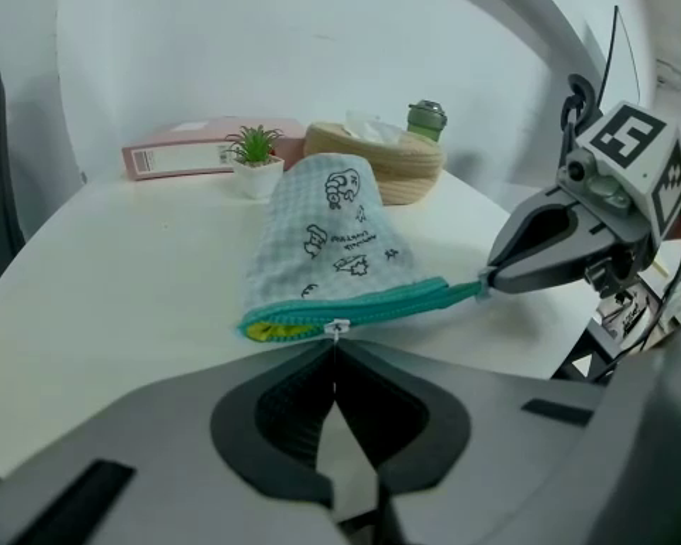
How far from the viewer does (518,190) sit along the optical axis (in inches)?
40.35

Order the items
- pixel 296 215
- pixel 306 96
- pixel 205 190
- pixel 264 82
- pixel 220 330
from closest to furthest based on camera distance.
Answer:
1. pixel 220 330
2. pixel 296 215
3. pixel 205 190
4. pixel 264 82
5. pixel 306 96

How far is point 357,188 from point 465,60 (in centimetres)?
79.0

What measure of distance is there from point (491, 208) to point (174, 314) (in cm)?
49.4

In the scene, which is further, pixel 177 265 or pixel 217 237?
pixel 217 237

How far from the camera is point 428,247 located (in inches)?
9.26

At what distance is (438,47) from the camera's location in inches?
15.95

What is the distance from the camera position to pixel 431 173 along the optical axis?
28.0cm

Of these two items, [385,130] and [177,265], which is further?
[385,130]

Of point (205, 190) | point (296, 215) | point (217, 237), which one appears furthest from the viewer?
point (205, 190)

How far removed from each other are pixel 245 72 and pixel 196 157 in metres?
0.33

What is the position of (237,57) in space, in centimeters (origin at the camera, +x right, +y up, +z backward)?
(-25.0, 50.7, -32.1)

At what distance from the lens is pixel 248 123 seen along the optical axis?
13.86 inches

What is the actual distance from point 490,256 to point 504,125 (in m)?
0.99

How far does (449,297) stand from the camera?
0.15m

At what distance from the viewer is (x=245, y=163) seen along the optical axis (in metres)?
0.23

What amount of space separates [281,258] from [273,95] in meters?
0.53

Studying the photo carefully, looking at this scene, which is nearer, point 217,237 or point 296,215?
point 296,215

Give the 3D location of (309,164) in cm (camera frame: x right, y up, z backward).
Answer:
(-2.9, 10.0, -18.1)

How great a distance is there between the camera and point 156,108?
0.33m

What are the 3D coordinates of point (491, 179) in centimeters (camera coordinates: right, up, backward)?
(77.1, 44.2, -88.2)

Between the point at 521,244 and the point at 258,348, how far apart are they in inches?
9.01

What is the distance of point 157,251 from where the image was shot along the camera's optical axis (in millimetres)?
164
